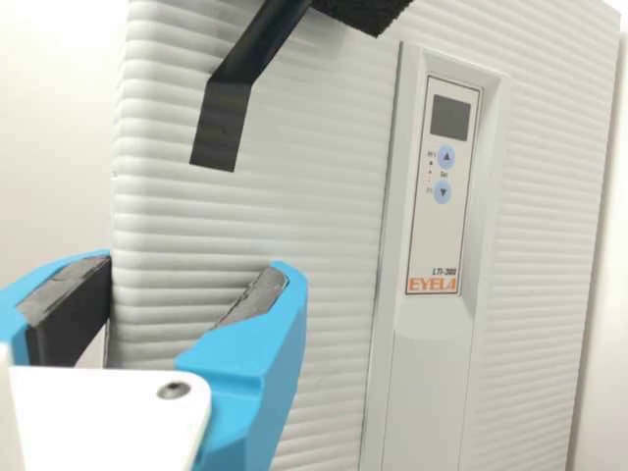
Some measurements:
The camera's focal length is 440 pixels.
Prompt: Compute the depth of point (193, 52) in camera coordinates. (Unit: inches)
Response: ~4.0 inches

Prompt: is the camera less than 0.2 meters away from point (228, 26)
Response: yes

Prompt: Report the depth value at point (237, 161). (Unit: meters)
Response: ~0.109 meters

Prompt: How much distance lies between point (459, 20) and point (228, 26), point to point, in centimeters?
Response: ~7.4 centimeters

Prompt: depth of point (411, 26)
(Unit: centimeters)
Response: ~12.9 centimeters

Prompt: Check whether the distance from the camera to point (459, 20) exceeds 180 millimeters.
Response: no

